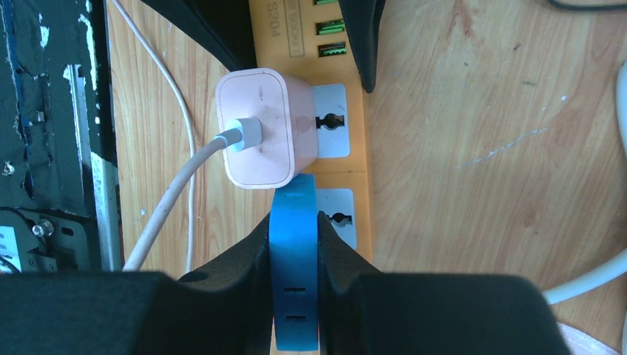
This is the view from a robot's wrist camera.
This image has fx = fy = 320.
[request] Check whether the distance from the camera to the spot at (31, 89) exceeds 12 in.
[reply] No.
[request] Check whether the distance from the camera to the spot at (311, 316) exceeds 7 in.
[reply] No.
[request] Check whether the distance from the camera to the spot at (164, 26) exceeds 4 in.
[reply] Yes.
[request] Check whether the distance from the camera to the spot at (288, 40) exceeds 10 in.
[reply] No.
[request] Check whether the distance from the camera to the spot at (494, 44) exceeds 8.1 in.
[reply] No.
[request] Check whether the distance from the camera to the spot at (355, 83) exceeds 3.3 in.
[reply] Yes.
